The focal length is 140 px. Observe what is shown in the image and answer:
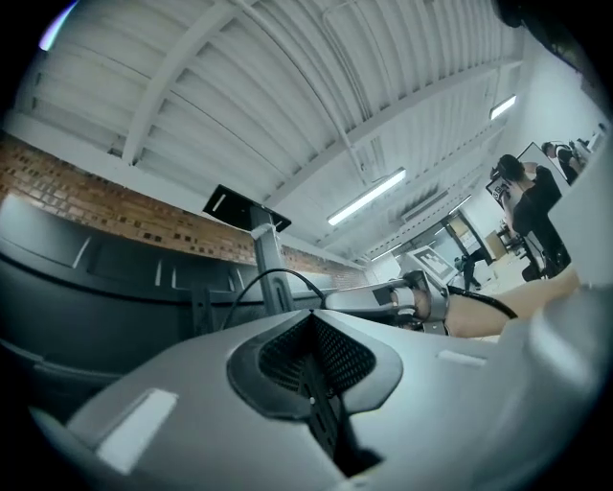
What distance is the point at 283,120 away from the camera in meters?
1.12

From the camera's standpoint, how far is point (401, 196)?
2.42m

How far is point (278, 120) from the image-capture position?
1.10 m

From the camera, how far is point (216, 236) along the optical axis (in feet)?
3.61

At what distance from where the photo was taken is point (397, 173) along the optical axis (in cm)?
144.7

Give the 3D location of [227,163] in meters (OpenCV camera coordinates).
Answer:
(-0.838, -0.816, 1.276)

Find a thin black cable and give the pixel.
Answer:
(251,285)

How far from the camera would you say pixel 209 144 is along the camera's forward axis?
1.04m

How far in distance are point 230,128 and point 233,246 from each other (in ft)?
3.54

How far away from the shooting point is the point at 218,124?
938 millimetres

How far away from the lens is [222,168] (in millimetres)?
1294

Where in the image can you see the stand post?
(269,273)

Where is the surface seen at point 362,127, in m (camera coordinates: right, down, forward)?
(0.588, -1.255, 1.276)
